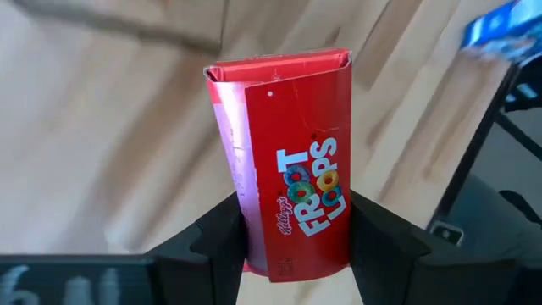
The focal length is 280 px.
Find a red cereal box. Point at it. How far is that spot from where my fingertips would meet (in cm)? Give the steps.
Where the fingertips would meet: at (298, 203), depth ≈ 11.0 cm
Red cereal box: at (291, 161), depth ≈ 7.2 cm
Ahead = object depth − fingertip depth = 7.2 − 11.0 = -3.8 cm
Right of the fingertips ≈ -0.5 cm
Down from the fingertips ≈ -1.7 cm
Total distance = √(ahead² + right² + down²) = √((-3.8)² + (-0.5)² + (-1.7)²) = 4.2 cm
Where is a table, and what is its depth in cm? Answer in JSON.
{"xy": [102, 127], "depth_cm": 29.3}
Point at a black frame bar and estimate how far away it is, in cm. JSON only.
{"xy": [465, 162], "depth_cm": 40.5}
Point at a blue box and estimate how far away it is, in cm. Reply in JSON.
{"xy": [500, 24], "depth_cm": 35.8}
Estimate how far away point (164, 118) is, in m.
0.308
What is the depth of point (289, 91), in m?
0.067
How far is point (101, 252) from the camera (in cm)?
29.3
